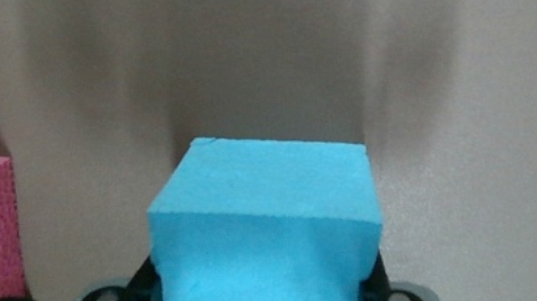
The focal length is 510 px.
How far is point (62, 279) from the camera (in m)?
0.19
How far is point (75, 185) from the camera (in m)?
0.18
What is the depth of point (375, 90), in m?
0.17
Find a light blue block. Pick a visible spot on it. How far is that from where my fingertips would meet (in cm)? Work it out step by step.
Where the fingertips would meet: pixel (269, 273), depth ≈ 16.4 cm
Light blue block: pixel (266, 227), depth ≈ 12.3 cm
Forward = object depth − fingertip depth = 12.3 − 16.4 = -4.1 cm
Right of the fingertips ≈ 0.2 cm
Down from the fingertips ≈ -2.7 cm
Total distance = √(forward² + right² + down²) = √((-4.1)² + 0.2² + (-2.7)²) = 4.9 cm
